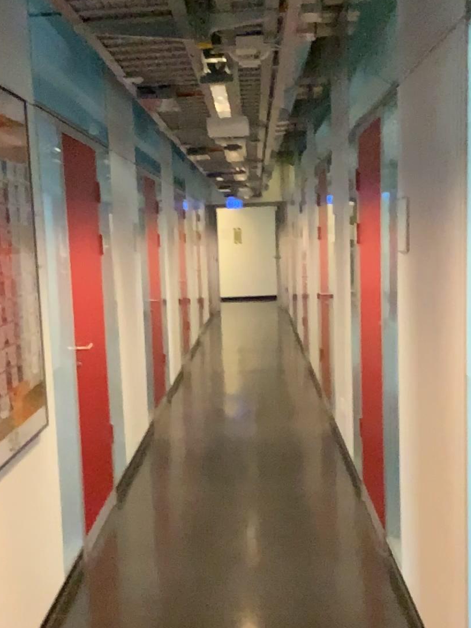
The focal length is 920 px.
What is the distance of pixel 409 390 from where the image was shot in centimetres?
365

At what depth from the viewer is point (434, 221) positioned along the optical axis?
3.16 meters

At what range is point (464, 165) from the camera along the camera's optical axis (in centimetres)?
267

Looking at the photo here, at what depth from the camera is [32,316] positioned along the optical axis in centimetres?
368

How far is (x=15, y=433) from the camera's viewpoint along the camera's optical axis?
331 centimetres

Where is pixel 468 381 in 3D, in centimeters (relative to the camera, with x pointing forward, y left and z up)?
(261, -65, -19)

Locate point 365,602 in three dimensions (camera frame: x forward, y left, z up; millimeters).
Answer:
(3942, -559, -1238)

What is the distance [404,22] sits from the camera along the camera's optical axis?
3261mm

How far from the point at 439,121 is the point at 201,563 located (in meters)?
2.42

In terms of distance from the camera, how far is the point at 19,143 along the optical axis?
3.52m

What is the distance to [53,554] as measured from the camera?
4014mm

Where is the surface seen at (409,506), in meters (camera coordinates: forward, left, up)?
(3.65, -0.68, -0.76)

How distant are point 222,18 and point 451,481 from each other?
66.1 inches

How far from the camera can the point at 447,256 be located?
3005 mm

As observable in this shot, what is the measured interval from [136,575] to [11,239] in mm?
1809
